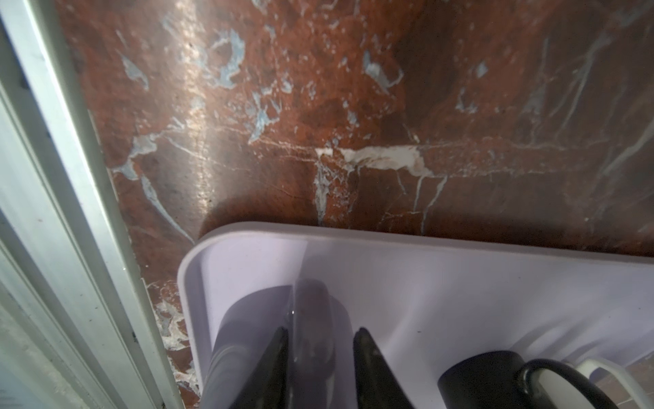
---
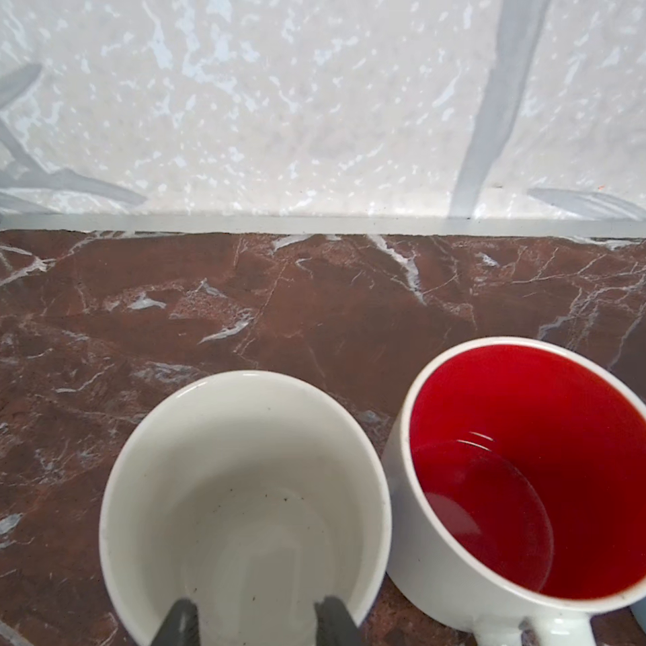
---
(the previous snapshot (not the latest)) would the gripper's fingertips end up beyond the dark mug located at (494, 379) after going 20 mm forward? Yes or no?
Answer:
No
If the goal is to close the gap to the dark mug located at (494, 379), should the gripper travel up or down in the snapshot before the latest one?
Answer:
down
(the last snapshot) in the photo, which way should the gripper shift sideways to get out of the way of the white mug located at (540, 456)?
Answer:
left
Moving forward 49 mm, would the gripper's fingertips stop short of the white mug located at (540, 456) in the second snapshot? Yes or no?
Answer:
Yes
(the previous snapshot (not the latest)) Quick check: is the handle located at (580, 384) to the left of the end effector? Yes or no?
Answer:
No
